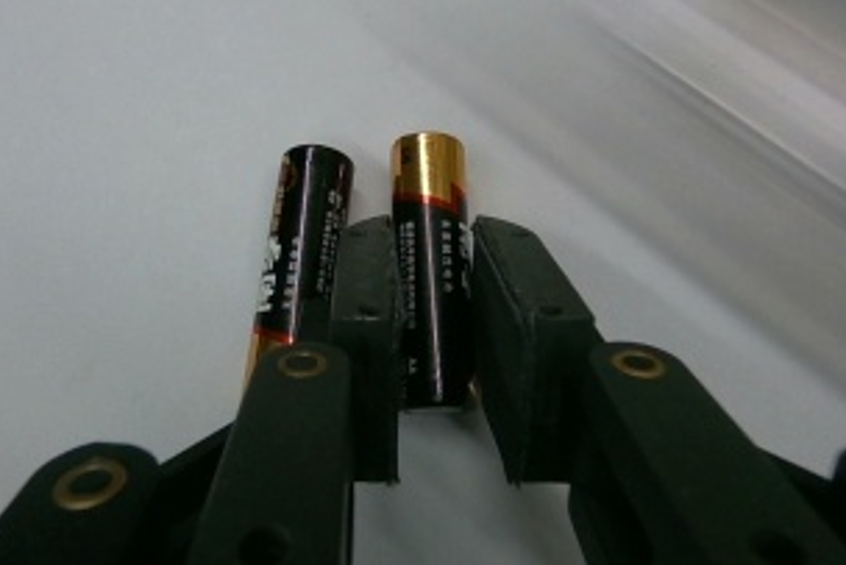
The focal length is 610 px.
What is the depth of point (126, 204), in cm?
12.3
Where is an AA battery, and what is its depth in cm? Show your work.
Pixel: (427, 154)
Endpoints: (426, 134), (438, 406)
Apparent size = sqrt((438 - 426)^2 + (406 - 134)^2) = 272 px
True size ≈ 4.2 cm
Distance from the camera = focal length * true size / apparent size = 610 * 4.2 / 272 = 9.4 cm
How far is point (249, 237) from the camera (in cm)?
11.9
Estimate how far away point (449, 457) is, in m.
0.10
